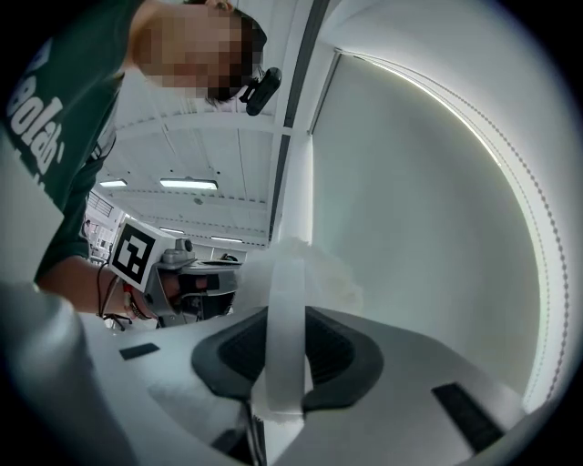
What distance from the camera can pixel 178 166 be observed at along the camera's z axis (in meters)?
1.935

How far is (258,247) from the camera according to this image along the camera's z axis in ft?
20.952

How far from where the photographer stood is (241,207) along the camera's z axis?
3.108 meters

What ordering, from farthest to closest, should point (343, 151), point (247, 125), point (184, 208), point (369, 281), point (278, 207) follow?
point (184, 208) → point (278, 207) → point (247, 125) → point (343, 151) → point (369, 281)

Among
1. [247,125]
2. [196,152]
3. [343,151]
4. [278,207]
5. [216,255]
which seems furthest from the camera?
[216,255]

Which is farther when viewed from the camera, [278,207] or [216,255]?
[216,255]

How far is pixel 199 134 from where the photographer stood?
1.457m

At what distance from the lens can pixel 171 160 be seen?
179.5 cm

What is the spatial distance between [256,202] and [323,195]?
2623mm

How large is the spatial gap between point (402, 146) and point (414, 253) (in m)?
0.219

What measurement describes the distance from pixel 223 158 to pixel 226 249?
5410 millimetres

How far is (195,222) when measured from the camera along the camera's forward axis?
14.429ft

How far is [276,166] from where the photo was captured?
1.824m

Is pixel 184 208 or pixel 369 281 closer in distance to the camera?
pixel 369 281

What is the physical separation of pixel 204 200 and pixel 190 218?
1.844 metres

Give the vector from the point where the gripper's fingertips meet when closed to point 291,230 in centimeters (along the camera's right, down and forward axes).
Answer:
(1.7, -8.4, 71.9)

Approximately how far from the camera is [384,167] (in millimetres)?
266

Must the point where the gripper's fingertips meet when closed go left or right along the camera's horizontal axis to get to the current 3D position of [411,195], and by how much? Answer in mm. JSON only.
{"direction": "right", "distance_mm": 227}

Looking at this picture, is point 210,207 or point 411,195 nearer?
point 411,195

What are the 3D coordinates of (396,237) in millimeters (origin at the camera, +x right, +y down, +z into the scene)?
(204, 2, 225)

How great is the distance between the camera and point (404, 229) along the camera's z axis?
8.26 inches

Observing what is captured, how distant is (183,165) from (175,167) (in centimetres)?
22.6

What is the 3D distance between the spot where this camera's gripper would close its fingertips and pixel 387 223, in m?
0.270

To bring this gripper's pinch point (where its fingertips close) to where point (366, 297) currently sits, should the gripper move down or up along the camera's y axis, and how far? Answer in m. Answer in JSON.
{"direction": "down", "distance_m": 0.090}

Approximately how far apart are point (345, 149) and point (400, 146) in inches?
11.98

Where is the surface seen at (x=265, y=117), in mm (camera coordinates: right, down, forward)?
(-283, -1353, 1274)

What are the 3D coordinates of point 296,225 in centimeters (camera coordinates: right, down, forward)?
(3.8, -6.5, 84.2)
